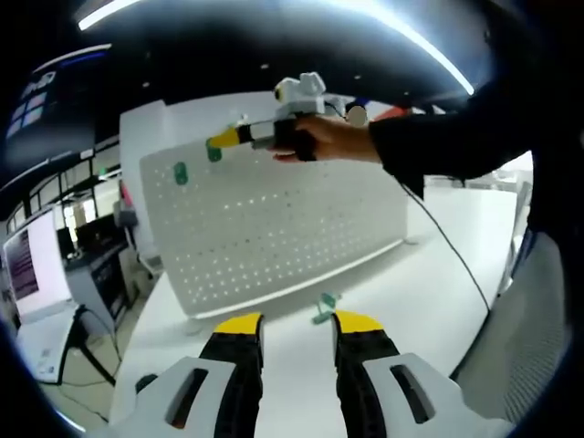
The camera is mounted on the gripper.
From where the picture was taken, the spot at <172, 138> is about 2195 mm away.
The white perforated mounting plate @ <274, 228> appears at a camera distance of 412 mm.
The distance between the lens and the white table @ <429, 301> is 293 mm.
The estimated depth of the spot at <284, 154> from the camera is 334 mm.
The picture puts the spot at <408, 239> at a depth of 604 mm.
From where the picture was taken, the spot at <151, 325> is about 333 mm away.
